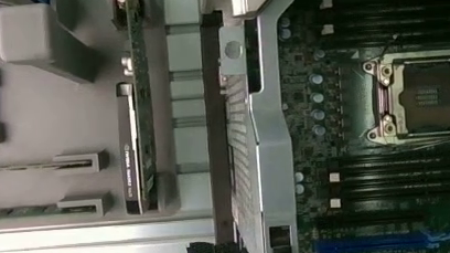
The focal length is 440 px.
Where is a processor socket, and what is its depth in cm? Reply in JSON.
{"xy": [428, 96], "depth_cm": 35.3}
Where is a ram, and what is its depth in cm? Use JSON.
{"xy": [11, 169], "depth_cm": 36.1}
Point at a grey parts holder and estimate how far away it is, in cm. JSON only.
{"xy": [31, 38], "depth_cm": 22.5}
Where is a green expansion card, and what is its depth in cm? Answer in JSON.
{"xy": [131, 114], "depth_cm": 28.9}
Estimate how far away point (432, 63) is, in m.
0.352
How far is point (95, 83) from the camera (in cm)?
36.2
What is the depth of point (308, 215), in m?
0.356
